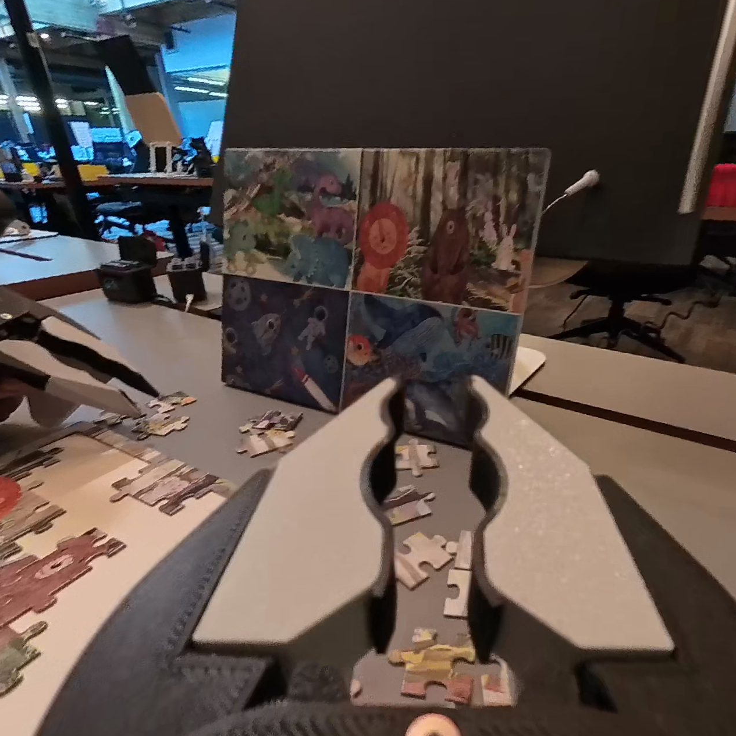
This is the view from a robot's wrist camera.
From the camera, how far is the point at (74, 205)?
1674 millimeters
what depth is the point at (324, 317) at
438 millimeters
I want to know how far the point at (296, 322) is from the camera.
457 millimeters
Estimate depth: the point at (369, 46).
442 millimeters
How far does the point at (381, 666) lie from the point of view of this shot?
208 millimeters
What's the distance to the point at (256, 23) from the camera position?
522 millimeters
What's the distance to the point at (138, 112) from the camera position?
2805 millimeters
